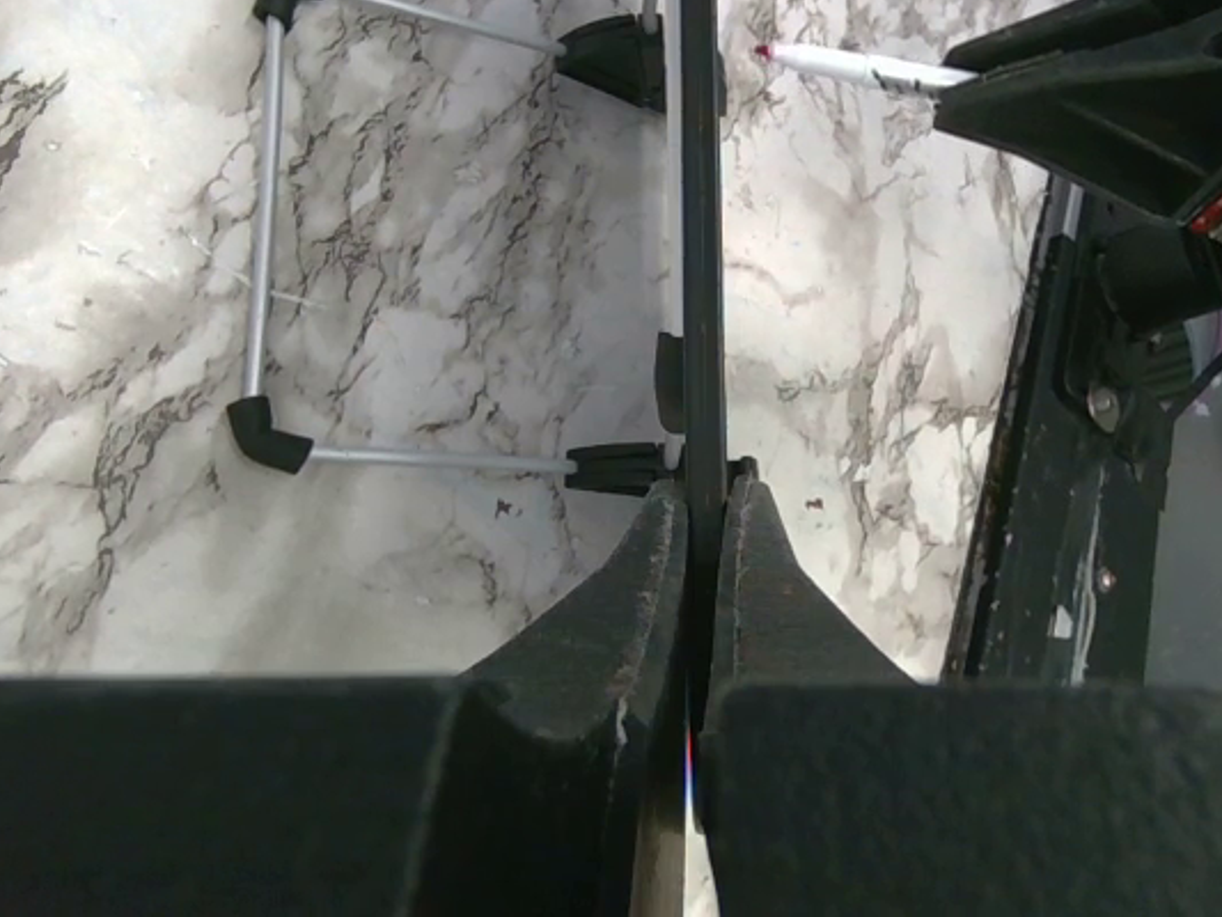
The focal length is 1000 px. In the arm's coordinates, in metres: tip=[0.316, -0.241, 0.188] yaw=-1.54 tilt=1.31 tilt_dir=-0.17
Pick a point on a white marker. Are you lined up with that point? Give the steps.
White marker: at (890, 74)
Spot straight below the gripper: (349, 624)
Gap right in the picture ≈ 0.093 m
Gap up in the picture ≈ 0.151 m
Picture right, in the arm's axes = (cos(yaw), sin(yaw)) = (cos(-1.54), sin(-1.54)) = (0.031, -1.000)
Picture up, in the arm's axes = (-sin(yaw), cos(yaw)) = (1.000, 0.031)
Move = gap right × picture right + gap up × picture up = 0.093 × (0.031, -1.000) + 0.151 × (1.000, 0.031) = (0.154, -0.088) m
New position = tip + move = (0.316, -0.241) + (0.154, -0.088) = (0.470, -0.329) m
Distance to move = √(0.154² + (-0.088)²) = 0.177 m
Lined up (within 0.02 m)? 0.177 ≥ 0.02, so no
